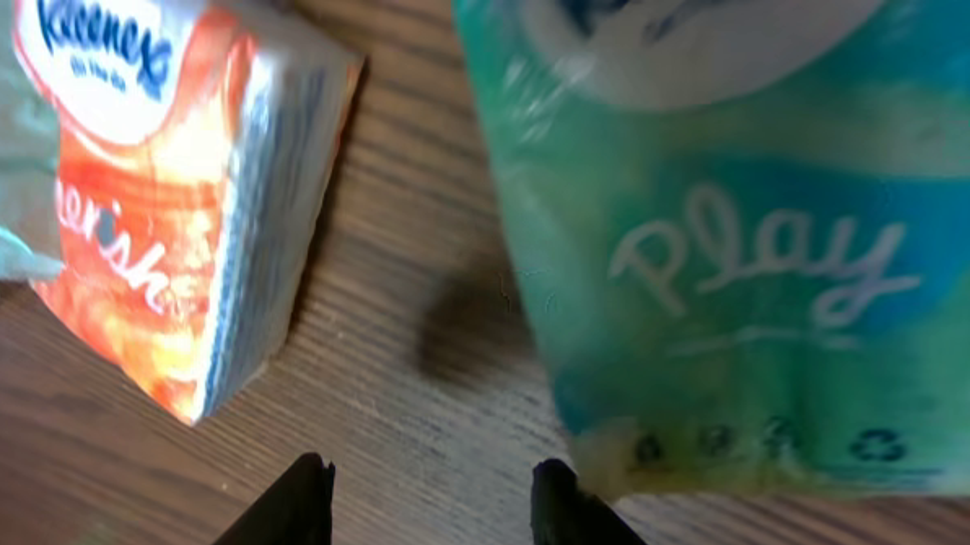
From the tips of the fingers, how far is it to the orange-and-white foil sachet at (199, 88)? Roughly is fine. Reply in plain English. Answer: The distance from the fingertips to the orange-and-white foil sachet at (199, 88) is 7 cm.
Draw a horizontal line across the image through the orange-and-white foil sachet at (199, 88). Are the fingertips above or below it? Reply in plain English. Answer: The fingertips appear below the orange-and-white foil sachet at (199, 88) in the image.
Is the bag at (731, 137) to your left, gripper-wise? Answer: No
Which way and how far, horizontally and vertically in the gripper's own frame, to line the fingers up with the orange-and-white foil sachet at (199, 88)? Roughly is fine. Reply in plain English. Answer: The in-plane displacement from the gripper axis to the orange-and-white foil sachet at (199, 88) amounts to 3 cm to the left and 7 cm up.
